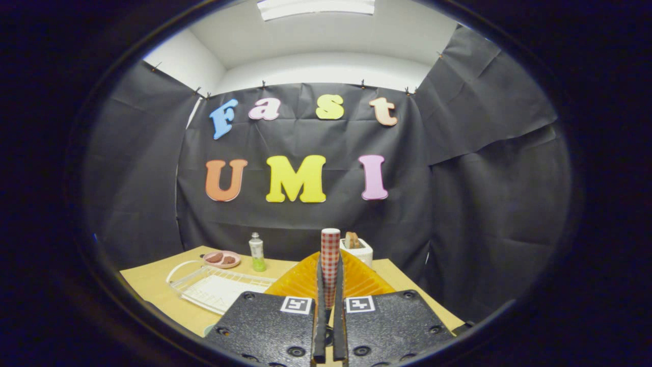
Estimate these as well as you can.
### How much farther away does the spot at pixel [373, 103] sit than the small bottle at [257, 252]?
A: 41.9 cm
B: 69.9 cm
A

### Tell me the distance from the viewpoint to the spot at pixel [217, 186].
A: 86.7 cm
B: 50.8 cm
A

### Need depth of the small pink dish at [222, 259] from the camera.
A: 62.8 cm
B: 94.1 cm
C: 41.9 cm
A

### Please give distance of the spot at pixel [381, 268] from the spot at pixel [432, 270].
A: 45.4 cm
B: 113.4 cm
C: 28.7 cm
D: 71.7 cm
A

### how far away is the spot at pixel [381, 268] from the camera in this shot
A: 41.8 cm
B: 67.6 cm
B

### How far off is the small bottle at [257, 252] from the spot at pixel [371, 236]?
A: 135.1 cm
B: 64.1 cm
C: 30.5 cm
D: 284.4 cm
B

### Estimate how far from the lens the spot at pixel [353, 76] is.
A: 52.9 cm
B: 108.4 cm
B

